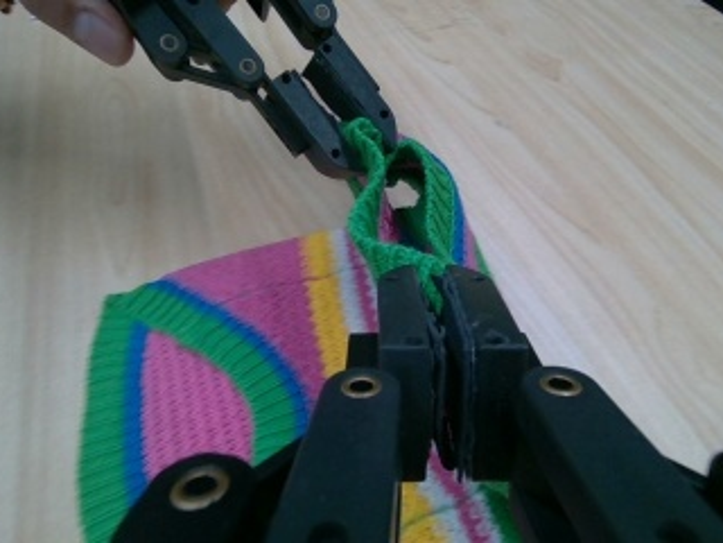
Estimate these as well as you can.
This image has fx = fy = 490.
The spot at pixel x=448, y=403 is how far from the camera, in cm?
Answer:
About 9 cm
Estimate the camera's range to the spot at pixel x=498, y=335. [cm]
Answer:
About 8 cm
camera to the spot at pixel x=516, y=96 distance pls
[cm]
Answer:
About 32 cm
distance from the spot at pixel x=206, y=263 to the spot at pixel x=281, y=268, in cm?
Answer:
About 4 cm
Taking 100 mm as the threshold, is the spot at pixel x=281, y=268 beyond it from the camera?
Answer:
Yes
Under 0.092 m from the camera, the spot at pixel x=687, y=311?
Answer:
No
